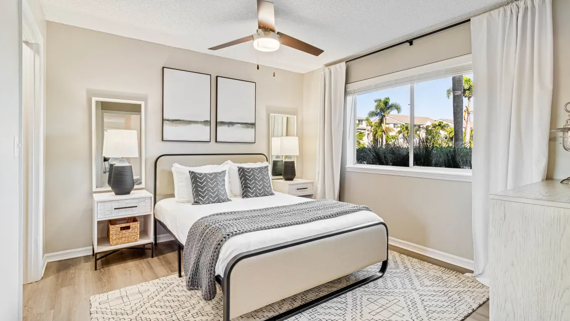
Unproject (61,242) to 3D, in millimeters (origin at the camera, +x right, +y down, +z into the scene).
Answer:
(-2432, 896, 3182)

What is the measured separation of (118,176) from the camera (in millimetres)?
3182

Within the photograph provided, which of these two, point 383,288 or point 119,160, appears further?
point 119,160

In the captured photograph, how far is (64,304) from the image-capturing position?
227 cm

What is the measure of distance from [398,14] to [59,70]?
3.54 meters

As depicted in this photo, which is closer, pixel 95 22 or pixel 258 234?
pixel 258 234

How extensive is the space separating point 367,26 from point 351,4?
0.54m

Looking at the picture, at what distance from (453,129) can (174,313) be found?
3.31 meters

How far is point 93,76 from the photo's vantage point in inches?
130

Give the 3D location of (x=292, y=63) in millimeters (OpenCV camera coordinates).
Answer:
(111, -1494, 4522)

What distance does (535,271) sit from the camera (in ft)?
4.96

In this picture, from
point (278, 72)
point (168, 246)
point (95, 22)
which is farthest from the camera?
point (278, 72)

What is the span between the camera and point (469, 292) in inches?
98.1

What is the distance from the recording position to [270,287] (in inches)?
79.4

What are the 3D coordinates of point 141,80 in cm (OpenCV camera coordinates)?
(-176, -98, 358)

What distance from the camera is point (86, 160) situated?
329 centimetres

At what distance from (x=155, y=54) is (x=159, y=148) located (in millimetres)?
1180

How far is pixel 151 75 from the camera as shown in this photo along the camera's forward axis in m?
3.65

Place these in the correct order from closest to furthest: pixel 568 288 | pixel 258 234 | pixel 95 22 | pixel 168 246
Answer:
pixel 568 288
pixel 258 234
pixel 95 22
pixel 168 246

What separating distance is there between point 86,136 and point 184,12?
1762mm

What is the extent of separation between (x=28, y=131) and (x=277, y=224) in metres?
2.34

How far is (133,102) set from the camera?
3.50 m

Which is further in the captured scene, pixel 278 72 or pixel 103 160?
pixel 278 72
